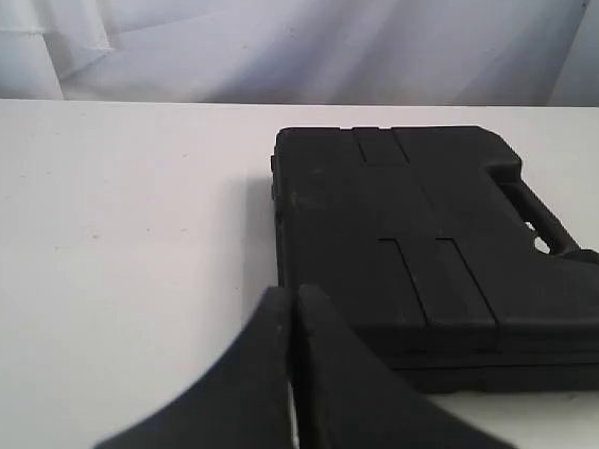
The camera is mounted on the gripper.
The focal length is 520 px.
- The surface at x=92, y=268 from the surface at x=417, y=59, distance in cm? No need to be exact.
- roughly 63 cm
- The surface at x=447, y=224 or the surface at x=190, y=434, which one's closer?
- The surface at x=190, y=434 is the nearer one.
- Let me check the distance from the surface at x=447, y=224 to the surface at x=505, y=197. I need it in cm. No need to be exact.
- Best guess: 6 cm.
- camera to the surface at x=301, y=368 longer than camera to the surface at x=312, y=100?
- No.
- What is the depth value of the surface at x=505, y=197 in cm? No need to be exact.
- That's 39 cm.
